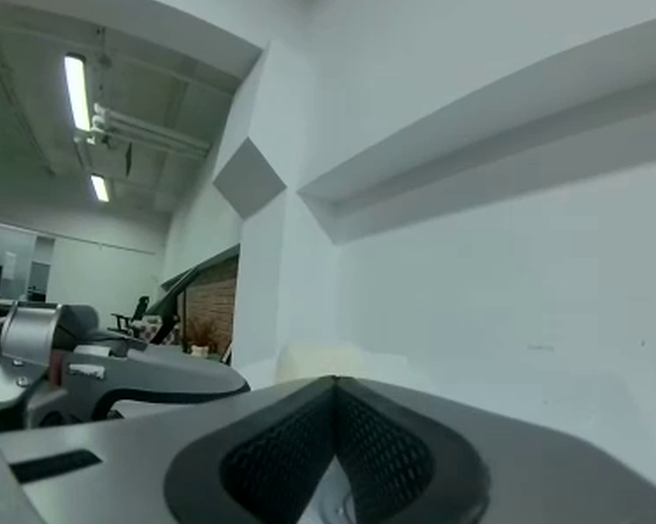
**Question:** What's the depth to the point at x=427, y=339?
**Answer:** 0.57 m.

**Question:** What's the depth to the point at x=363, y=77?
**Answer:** 0.63 m.

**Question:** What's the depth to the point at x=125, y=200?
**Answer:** 4.55 m.

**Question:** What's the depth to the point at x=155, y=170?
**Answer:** 3.75 m.

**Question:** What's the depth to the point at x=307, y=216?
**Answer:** 0.85 m.

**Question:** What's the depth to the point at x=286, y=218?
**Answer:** 0.80 m.

